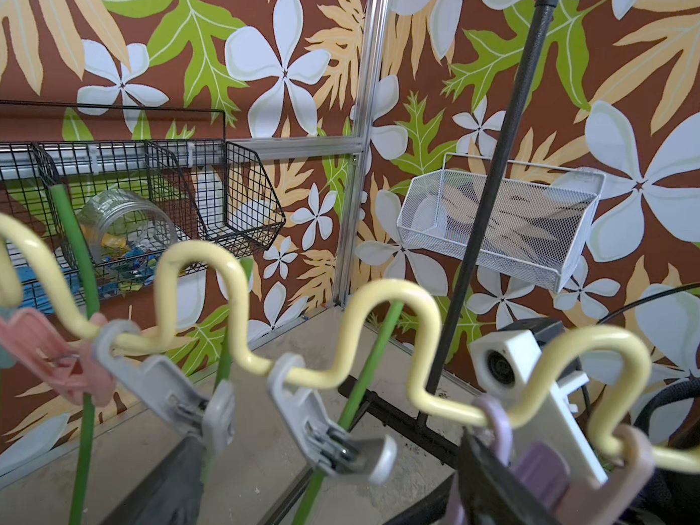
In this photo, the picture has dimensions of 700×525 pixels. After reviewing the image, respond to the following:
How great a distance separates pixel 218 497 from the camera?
44.7cm

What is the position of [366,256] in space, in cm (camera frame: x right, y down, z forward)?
(4.0, -1.4, 87.7)

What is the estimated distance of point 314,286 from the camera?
0.862m

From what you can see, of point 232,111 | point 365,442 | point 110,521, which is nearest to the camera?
point 110,521

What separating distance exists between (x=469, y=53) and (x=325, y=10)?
262 mm

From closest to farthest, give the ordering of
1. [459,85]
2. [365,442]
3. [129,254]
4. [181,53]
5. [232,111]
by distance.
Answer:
[365,442], [129,254], [181,53], [232,111], [459,85]

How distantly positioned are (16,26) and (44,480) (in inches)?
19.96

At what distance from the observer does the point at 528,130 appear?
22.52 inches

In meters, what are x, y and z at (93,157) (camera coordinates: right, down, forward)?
(-0.294, -0.113, 0.374)

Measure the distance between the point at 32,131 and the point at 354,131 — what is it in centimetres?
56.1

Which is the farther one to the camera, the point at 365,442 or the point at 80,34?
the point at 80,34

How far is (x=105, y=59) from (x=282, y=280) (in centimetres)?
47.5

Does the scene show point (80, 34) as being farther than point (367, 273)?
No

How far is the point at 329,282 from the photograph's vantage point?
0.907m

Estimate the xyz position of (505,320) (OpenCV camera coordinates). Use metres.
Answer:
(0.305, 0.107, 0.683)

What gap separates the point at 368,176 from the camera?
31.93 inches

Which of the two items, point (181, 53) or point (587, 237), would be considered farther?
point (587, 237)

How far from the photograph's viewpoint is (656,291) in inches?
20.48

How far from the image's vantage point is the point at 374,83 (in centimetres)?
72.8

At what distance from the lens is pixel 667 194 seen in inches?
19.12

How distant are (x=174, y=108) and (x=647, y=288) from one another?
0.723 m

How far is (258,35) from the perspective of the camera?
51.3 cm

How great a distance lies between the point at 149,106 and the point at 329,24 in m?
0.360
